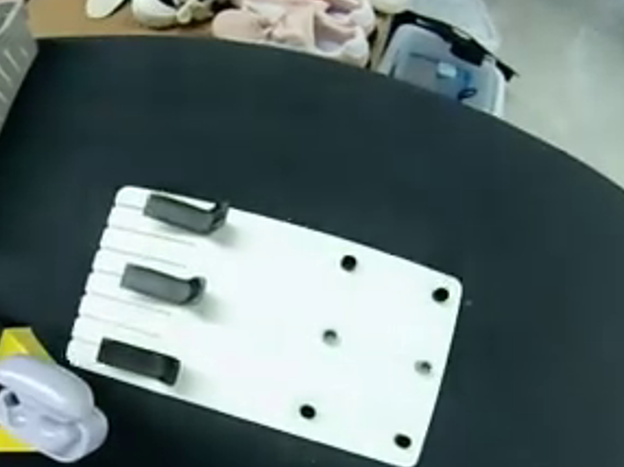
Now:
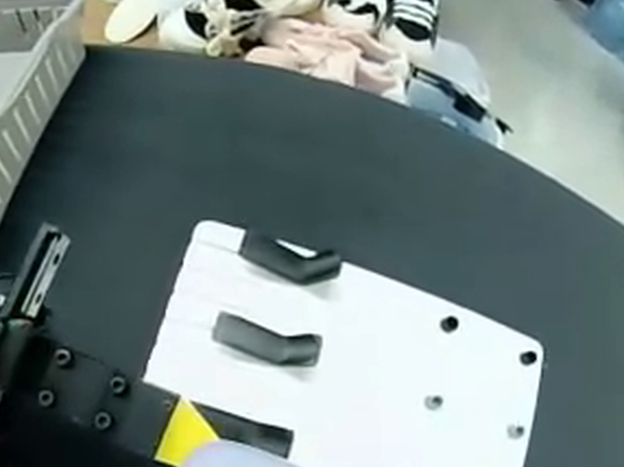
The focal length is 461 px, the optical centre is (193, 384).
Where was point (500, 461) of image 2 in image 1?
[405, 395]
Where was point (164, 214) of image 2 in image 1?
[98, 184]
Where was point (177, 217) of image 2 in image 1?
[107, 184]
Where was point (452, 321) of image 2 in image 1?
[351, 260]
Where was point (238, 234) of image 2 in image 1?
[147, 195]
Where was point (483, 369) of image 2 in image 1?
[386, 305]
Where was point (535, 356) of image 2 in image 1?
[448, 293]
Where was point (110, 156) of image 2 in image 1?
[55, 137]
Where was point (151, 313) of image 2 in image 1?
[82, 267]
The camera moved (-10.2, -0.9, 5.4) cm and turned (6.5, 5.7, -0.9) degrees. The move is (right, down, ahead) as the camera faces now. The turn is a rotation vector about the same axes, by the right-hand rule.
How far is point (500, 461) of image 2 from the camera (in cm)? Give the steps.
Same point in image 1: (405, 395)
Lens distortion: too large to triangulate
Estimated depth ≈ 29.2 cm
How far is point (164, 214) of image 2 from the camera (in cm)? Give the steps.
Same point in image 1: (98, 184)
Lens distortion: too large to triangulate
Estimated depth ≈ 33.5 cm
